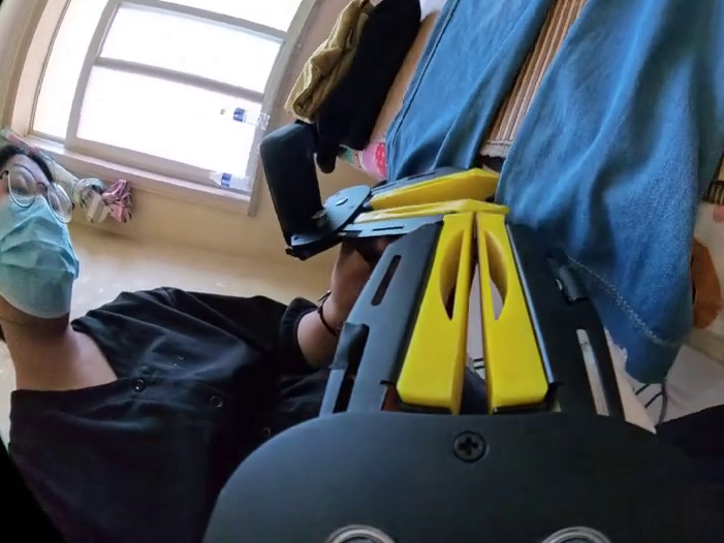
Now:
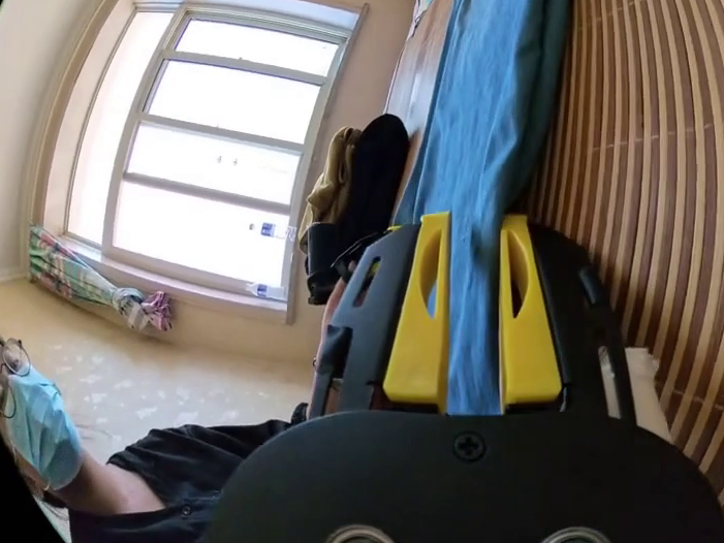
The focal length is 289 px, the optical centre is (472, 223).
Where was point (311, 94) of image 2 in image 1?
out of view
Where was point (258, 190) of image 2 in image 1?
[234, 76]
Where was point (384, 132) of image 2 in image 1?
[401, 8]
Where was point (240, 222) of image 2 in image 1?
[211, 107]
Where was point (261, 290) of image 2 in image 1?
[225, 179]
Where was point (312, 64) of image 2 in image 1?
out of view
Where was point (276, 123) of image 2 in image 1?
[262, 8]
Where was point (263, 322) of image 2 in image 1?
[225, 212]
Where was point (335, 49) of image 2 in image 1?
out of view
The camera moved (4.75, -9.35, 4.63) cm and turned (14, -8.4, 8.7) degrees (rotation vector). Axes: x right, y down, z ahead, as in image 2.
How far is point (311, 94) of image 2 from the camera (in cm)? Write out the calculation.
Same point in image 1: out of view, so can't triangulate
Depth: about 139.8 cm
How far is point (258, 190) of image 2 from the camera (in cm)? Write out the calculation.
Same point in image 1: (234, 76)
Lens distortion: too large to triangulate
Depth: about 129.2 cm
